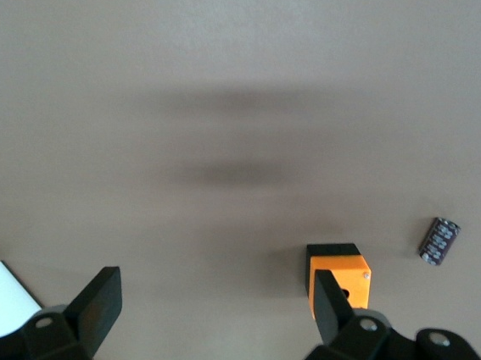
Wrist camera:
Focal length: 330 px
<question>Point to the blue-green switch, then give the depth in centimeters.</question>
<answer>I don't see the blue-green switch anywhere in the frame.</answer>
